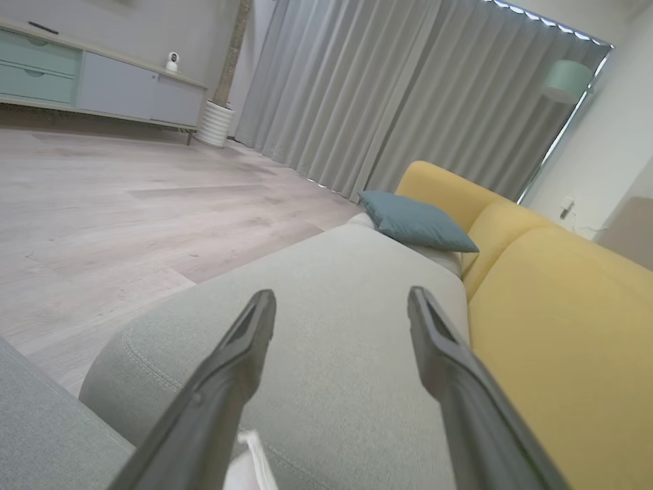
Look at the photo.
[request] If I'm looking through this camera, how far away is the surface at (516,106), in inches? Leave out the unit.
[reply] 116.6
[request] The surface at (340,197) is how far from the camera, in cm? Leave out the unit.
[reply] 349.9
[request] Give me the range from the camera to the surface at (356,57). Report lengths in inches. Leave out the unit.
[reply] 131.9
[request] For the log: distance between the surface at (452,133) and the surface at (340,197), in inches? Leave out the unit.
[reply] 48.0
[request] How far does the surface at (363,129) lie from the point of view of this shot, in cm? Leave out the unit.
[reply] 343.6
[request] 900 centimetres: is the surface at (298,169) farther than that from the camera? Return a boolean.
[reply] false
